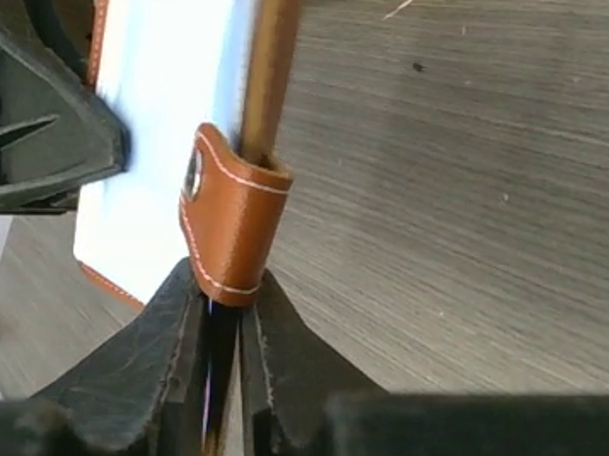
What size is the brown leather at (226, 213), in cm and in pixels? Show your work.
Physical size ≈ 2.3 cm
Edge pixels: (202, 290), (243, 159)
Apparent size = √((243 - 202)² + (290 - 159)²) = 137 px
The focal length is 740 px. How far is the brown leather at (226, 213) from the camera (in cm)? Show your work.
Depth = focal length × physical size / apparent size = 740 × 2.3 / 137 = 12.4 cm
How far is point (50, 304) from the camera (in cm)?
60.4
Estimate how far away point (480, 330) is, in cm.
28.1
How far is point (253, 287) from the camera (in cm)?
12.0
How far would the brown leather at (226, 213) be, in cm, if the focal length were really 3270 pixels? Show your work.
Depth = focal length × physical size / apparent size = 3270 × 2.3 / 137 = 54.9 cm
